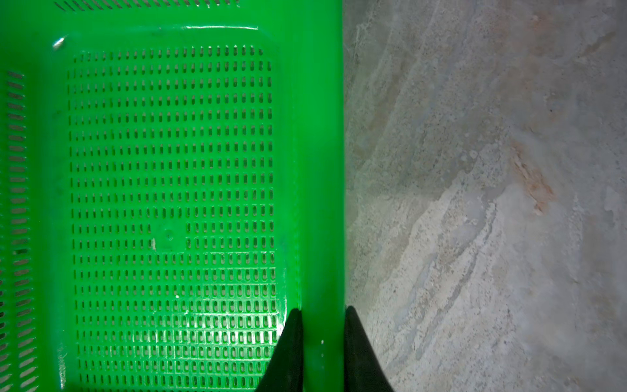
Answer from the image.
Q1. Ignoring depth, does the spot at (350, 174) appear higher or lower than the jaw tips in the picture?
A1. Higher.

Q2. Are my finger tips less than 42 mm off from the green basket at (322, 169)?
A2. No.

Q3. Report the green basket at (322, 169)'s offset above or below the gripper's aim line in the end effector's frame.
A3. Up by 62 mm.

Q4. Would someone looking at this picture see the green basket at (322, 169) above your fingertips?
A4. Yes.

